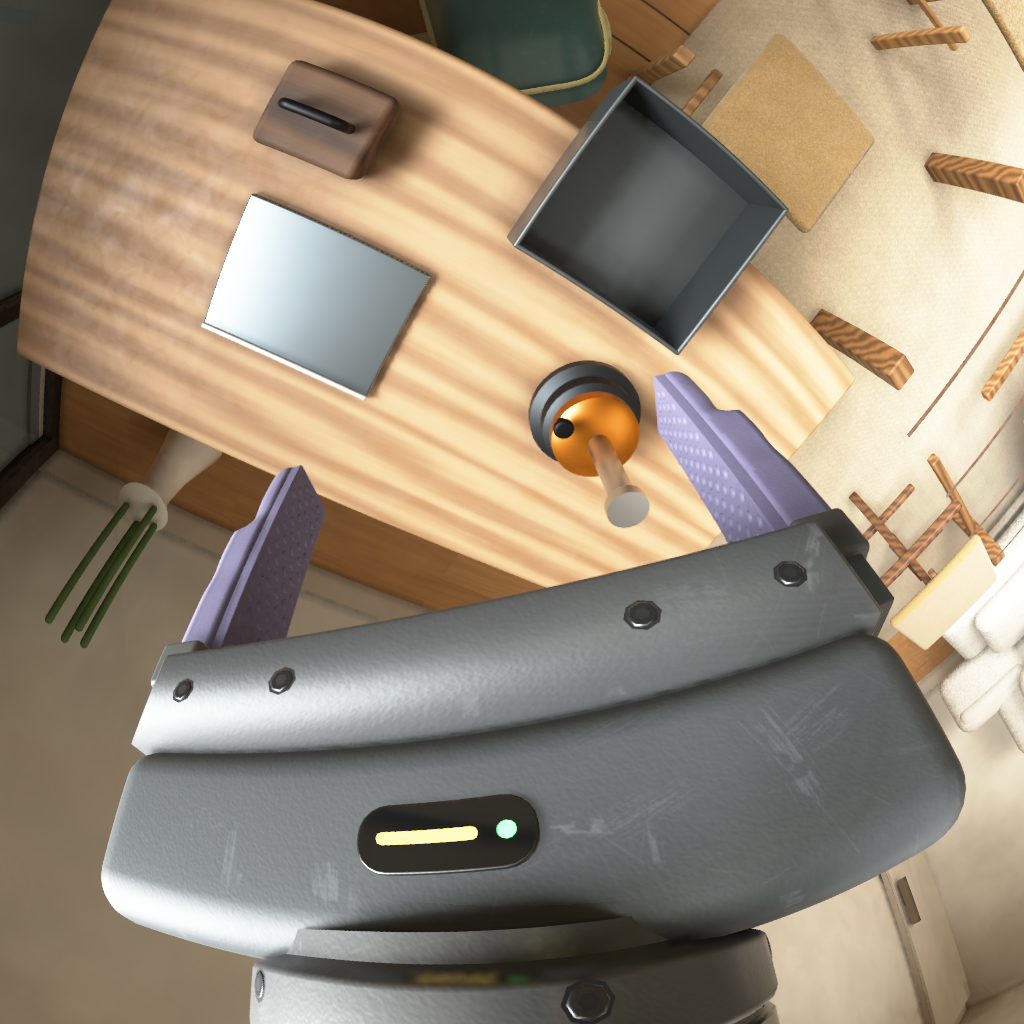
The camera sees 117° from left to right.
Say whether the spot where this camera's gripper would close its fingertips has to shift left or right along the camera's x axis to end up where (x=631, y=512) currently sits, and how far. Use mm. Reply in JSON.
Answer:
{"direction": "right", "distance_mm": 128}

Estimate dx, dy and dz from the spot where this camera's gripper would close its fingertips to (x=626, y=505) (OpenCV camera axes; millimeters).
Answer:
(121, 14, 327)

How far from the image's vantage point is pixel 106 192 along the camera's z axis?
0.391 metres

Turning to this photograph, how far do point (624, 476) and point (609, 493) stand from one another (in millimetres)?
26

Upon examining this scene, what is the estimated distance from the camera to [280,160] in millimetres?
423

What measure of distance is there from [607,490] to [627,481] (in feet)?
0.074

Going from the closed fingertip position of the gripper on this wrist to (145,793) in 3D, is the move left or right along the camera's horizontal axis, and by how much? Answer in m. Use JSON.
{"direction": "left", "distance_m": 0.041}

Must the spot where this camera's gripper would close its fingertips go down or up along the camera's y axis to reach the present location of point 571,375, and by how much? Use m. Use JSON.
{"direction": "up", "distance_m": 0.148}

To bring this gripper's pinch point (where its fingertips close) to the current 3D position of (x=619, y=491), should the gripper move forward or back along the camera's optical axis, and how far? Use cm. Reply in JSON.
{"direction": "forward", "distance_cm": 32.3}

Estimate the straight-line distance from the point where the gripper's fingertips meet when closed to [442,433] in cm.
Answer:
52.0

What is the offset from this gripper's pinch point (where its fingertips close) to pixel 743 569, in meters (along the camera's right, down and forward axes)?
(0.041, 0.028, -0.090)

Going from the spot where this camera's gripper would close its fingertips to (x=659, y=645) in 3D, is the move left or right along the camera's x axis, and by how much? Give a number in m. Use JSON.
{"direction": "right", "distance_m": 0.028}

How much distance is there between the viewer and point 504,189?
47.6 centimetres

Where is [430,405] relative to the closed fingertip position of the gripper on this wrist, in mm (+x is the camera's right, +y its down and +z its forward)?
(-95, -117, 480)

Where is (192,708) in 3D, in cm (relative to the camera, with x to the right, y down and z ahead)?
(-4.9, 3.0, 6.2)

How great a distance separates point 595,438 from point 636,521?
0.421ft

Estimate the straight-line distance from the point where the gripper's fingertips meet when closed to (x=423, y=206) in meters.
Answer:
0.466

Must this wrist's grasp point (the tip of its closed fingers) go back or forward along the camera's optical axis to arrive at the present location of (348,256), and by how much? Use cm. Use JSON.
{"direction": "forward", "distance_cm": 34.4}

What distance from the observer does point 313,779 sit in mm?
50

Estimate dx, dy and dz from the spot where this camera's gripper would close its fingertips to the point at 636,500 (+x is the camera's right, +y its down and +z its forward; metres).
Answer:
(0.131, 0.009, 0.324)
